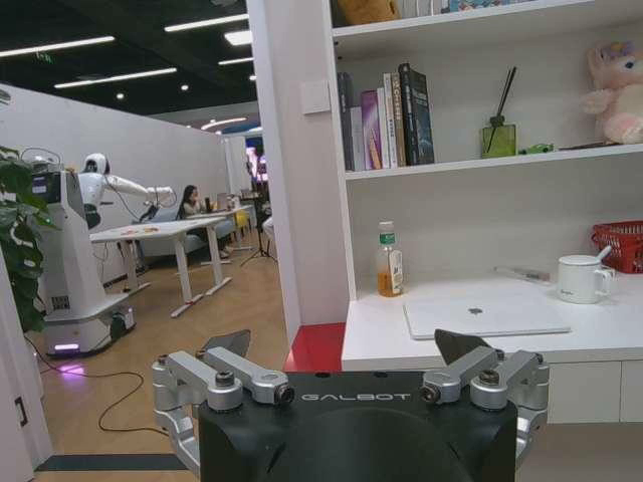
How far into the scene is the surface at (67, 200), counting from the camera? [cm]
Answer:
It's 257.2 cm away.
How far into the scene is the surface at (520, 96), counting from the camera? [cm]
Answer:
It's 112.5 cm away.
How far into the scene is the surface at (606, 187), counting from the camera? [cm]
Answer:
It's 114.7 cm away.
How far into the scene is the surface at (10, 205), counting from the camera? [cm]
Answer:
It's 181.2 cm away.
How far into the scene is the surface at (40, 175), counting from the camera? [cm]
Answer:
It's 248.7 cm away.
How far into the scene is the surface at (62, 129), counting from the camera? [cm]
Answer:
It's 413.6 cm away.
